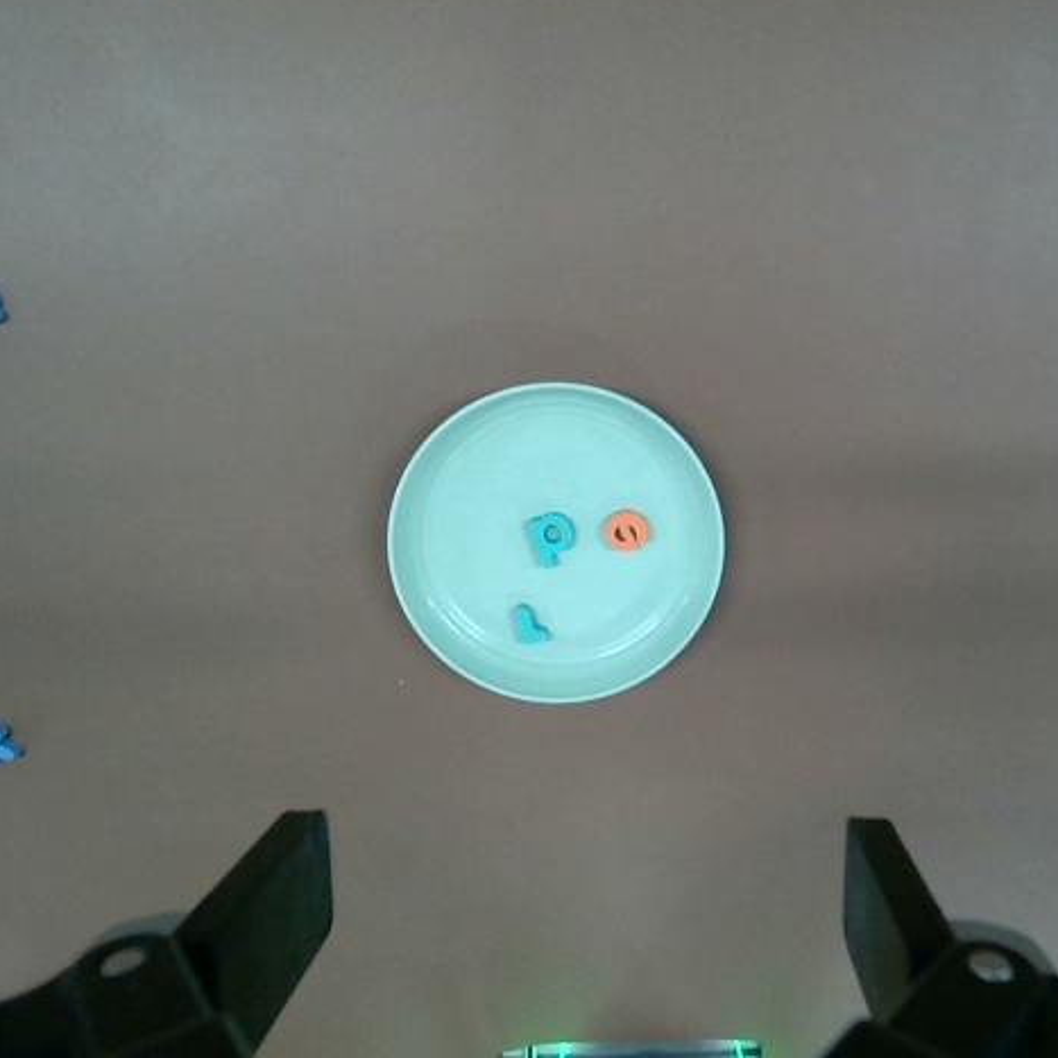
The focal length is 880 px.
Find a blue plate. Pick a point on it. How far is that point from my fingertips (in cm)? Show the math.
Where the fingertips would meet: pixel (595, 837), depth ~ 16.4 cm
Blue plate: pixel (553, 531), depth ~ 53.7 cm
Forward = object depth - fingertip depth = 53.7 - 16.4 = 37.3 cm
Right of the fingertips ~ -5.0 cm
Down from the fingertips ~ -5.2 cm
Distance = sqrt(forward**2 + right**2 + down**2) = sqrt(37.3**2 + (-5.0)**2 + (-5.2)**2) = 38.0 cm
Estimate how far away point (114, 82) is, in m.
0.46
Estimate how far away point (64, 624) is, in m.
0.54
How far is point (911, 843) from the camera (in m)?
0.62
